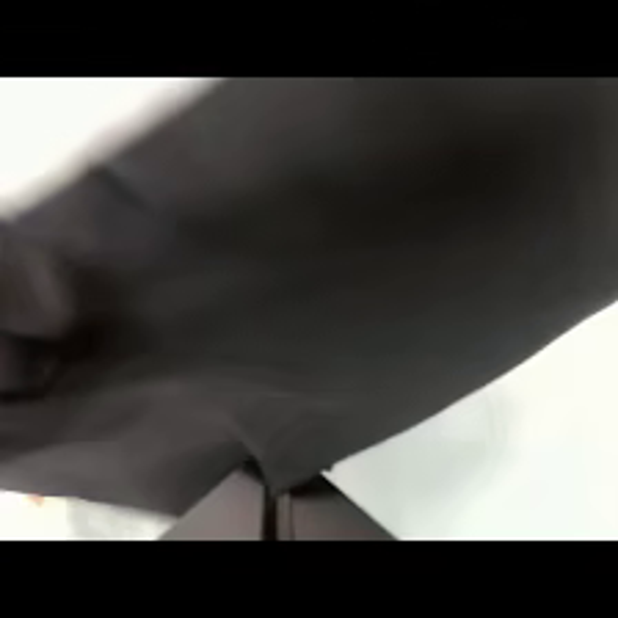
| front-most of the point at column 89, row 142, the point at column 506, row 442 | point at column 506, row 442 |
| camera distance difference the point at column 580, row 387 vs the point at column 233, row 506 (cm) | 16 |
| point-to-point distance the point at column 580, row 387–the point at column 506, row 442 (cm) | 5 |
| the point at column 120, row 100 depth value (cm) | 47 |
